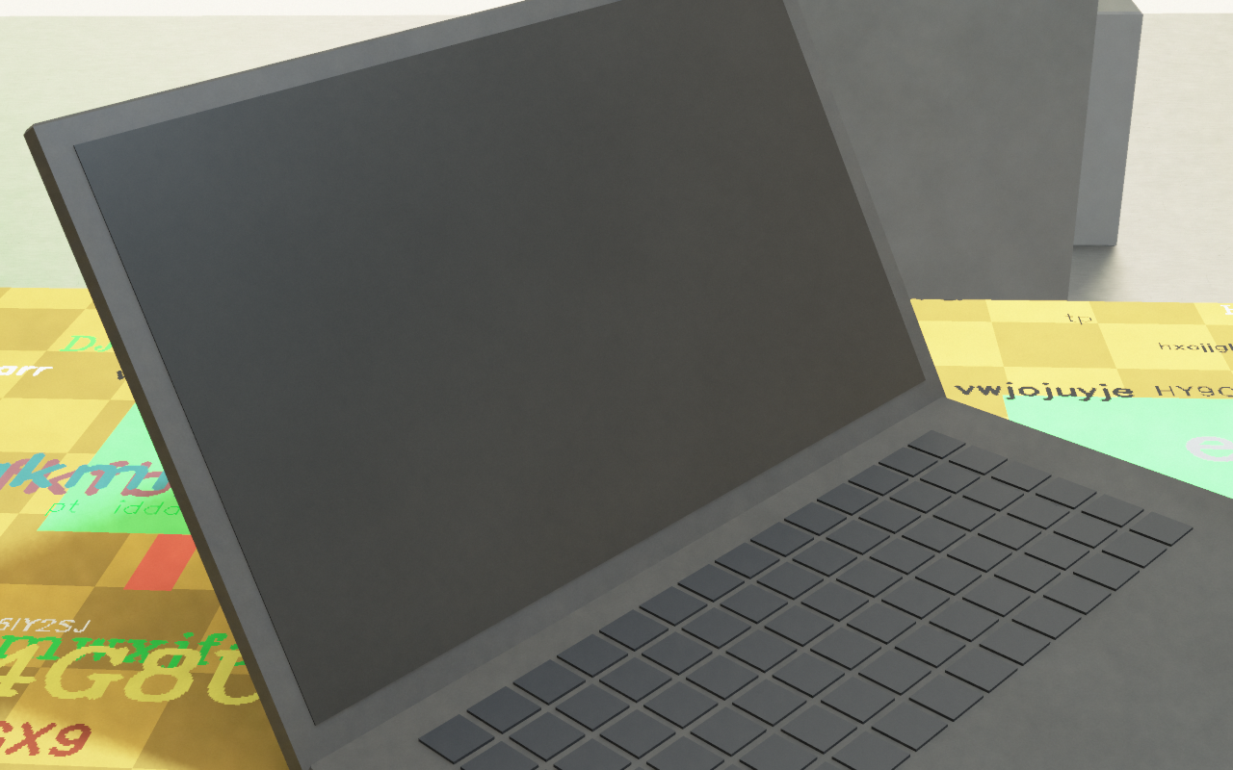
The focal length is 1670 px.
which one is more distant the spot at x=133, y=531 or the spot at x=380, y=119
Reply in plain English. It's the spot at x=133, y=531.
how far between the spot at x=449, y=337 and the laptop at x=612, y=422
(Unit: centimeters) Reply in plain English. Somewhere around 7.0cm.
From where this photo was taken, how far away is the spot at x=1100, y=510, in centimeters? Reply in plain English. Roughly 60.3cm.
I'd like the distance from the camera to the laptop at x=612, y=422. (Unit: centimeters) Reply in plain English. Close to 57.9cm.
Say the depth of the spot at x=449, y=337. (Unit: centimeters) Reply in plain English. I'd estimate 54.3cm.
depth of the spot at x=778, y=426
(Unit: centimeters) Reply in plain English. 62.8cm from the camera.
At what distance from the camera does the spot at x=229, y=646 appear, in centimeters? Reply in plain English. Approximately 56.3cm.
